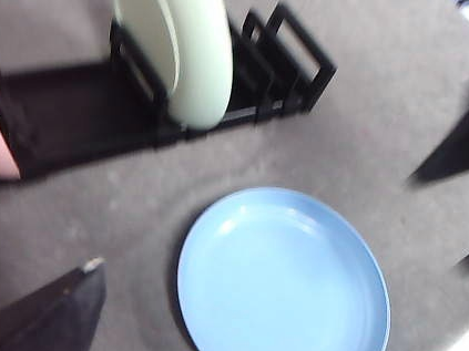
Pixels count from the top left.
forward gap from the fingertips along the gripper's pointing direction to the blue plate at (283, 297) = 11 inches
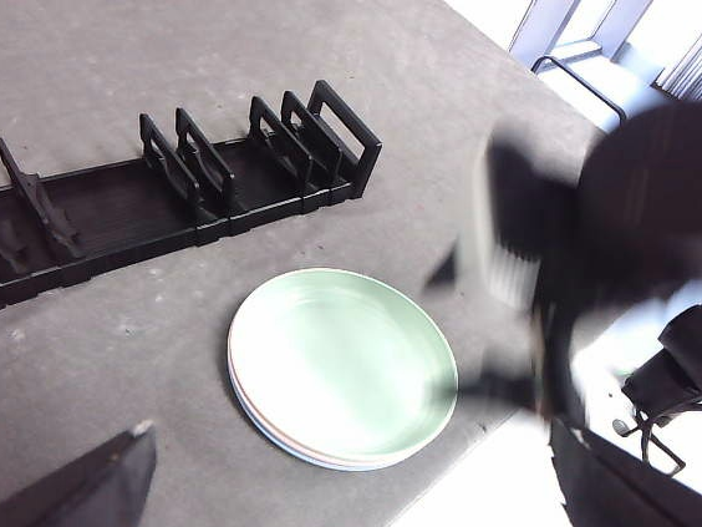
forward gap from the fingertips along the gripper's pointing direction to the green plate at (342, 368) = 14 inches
